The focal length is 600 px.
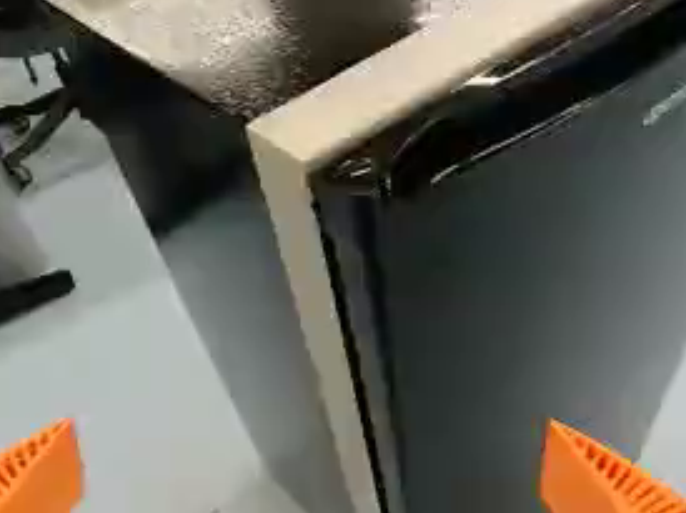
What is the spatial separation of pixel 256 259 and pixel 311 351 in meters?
0.073

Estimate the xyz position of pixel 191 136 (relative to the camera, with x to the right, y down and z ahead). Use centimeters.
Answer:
(-9.4, -7.3, 37.2)

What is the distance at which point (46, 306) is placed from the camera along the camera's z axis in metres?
1.372

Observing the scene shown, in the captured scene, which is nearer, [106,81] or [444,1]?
[444,1]

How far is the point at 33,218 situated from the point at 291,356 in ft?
4.744

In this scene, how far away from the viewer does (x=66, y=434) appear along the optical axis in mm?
166

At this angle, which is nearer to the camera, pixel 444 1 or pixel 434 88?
pixel 434 88

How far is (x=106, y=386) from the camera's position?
1171 mm

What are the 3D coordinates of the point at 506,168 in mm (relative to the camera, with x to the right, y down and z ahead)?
(77, -40, 290)

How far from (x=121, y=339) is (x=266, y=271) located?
0.985 meters

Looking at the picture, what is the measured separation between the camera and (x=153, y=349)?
1.229 metres

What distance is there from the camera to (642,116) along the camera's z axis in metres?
0.347

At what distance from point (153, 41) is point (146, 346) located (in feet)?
3.143

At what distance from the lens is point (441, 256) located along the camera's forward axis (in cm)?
29.3

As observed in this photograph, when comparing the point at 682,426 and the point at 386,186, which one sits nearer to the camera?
the point at 386,186

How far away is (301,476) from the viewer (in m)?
0.733

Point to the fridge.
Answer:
[196,238]

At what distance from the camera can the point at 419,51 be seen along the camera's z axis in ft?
1.032
